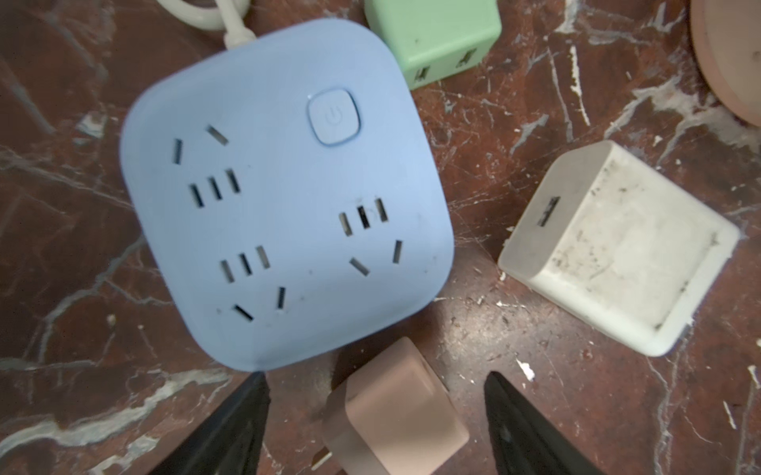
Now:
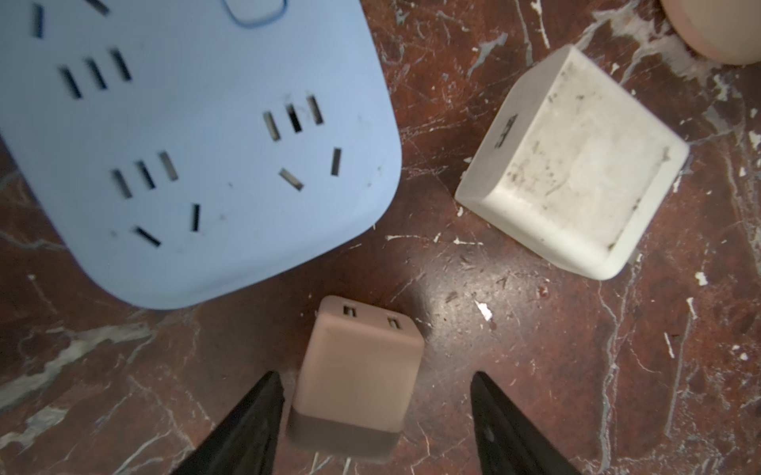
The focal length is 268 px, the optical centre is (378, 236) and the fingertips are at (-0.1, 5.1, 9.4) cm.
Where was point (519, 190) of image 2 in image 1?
[564, 274]
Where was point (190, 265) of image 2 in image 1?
[275, 336]
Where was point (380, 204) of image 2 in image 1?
[435, 286]
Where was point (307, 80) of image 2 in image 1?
[375, 186]
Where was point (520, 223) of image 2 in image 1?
[564, 301]
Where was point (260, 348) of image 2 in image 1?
[317, 395]
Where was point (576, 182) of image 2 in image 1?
[620, 267]
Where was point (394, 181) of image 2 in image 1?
[448, 267]
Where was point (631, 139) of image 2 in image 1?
[676, 226]
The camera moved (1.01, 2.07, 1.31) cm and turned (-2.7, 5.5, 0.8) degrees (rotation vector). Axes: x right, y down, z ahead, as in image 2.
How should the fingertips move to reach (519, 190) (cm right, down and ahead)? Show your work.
Same point in image 1: (564, 274)
Lens distortion: small
Without the rotation = (564, 274) rotated by (2.7, -5.5, -0.8) degrees = (528, 257)
Disparity in y = 257 − 190 = 67 px
Pixels from centre = 257 − 236 = 21 px
Depth = (focal length × move down − pixels from centre × move ahead) ÷ disparity = (268 × 2.07 − 21 × 1.31) ÷ 67 = (554.76 − 27.51) ÷ 67 = 527.25 ÷ 67 = 7.9 cm
Right of the camera = (x − centre x) × depth ÷ focal length = (519 − 378) × 7.9 ÷ 268 = 4.2 cm
Down from the camera = (y − centre y) × depth ÷ focal length = (190 − 236) × 7.9 ÷ 268 = -1.4 cm
Offset = (right, down, depth) − fingertips = (4.2, -1.4, 7.9) − (-0.1, 5.1, 9.4) = (4.3, -6.5, -1.5) cm
Between the fingers? no
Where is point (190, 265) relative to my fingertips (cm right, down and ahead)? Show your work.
Same point in image 1: (275, 336)
Lens distortion: small
Without the rotation = (275, 336) rotated by (2.7, -5.5, -0.8) degrees = (248, 327)
Disparity in y = 327 − 265 = 62 px
Pixels from centre = 327 − 236 = 91 px
Depth = (focal length × move down − pixels from centre × move ahead) ÷ disparity = (268 × 2.07 − 91 × 1.31) ÷ 62 = (554.76 − 119.21) ÷ 62 = 435.55 ÷ 62 = 7.0 cm
Right of the camera = (x − centre x) × depth ÷ focal length = (190 − 378) × 7.0 ÷ 268 = -4.9 cm
Down from the camera = (y − centre y) × depth ÷ focal length = (265 − 236) × 7.0 ÷ 268 = 0.8 cm
Offset = (right, down, depth) − fingertips = (-4.9, 0.8, 7.0) − (-0.1, 5.1, 9.4) = (-4.8, -4.3, -2.4) cm
Between the fingers? no
